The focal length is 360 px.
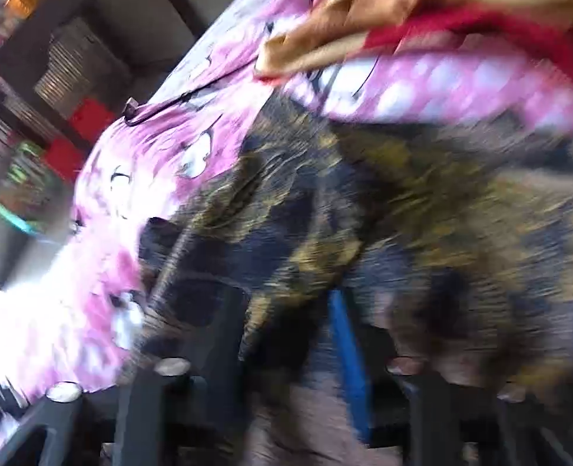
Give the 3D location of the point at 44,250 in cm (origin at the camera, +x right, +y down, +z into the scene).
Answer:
(-125.2, 11.6, 157.7)

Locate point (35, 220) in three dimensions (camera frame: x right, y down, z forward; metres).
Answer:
(-1.387, -0.043, 1.659)

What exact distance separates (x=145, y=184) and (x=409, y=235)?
21.5cm

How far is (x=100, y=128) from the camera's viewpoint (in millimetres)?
1326

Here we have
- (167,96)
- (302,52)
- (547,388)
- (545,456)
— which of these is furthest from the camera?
(167,96)

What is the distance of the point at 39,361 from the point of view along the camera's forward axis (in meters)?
0.263

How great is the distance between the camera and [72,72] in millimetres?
1756

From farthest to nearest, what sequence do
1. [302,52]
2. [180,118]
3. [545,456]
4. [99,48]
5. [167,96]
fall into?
[99,48] → [167,96] → [180,118] → [302,52] → [545,456]

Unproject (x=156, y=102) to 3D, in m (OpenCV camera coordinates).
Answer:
(-0.133, -0.130, 0.335)

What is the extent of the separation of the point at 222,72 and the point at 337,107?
212 mm

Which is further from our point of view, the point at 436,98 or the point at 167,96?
the point at 167,96

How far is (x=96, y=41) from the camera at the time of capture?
5.885ft

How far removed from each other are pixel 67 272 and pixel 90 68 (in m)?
2.101

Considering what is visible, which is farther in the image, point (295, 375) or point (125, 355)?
point (125, 355)

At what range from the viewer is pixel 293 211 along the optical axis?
6.07 inches

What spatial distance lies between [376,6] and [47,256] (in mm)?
1874

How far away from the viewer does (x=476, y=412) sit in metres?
0.063

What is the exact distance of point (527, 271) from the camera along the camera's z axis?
0.345 feet

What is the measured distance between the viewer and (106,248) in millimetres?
291

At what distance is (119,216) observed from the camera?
30.8cm

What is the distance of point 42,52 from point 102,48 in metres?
1.048

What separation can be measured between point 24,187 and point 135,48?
3.420 ft
